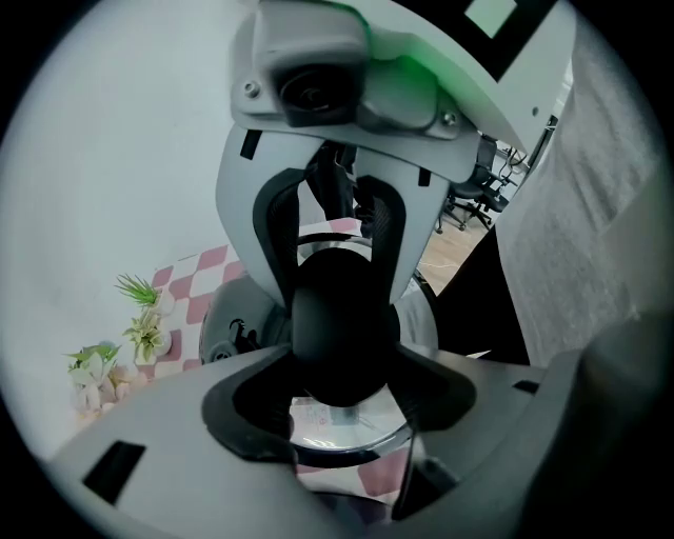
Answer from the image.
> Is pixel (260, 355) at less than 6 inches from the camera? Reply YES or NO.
YES
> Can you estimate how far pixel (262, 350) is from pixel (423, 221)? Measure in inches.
~4.8 inches
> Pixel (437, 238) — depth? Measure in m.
Its depth is about 1.405 meters.
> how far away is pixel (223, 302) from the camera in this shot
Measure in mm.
It's roughly 124 millimeters from the lens.
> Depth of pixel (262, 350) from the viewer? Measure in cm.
That's 9.1 centimeters.
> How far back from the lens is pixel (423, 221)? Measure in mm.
The depth is 71 millimeters.
